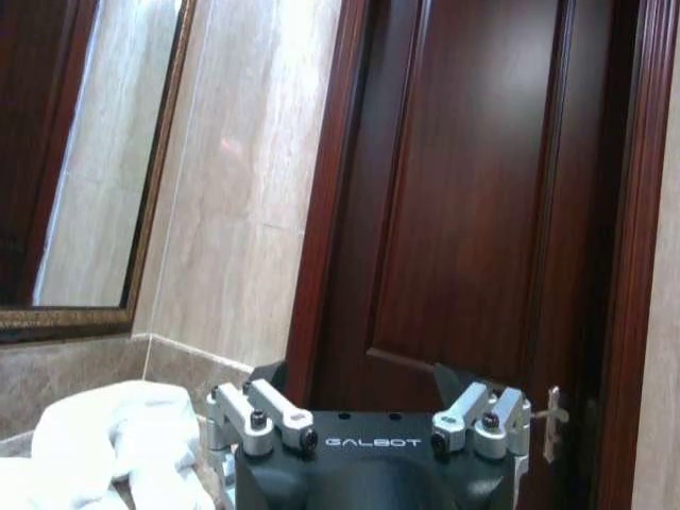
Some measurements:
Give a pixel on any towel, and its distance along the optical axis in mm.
(101, 442), 554mm
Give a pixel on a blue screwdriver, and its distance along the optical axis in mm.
can't see any blue screwdriver
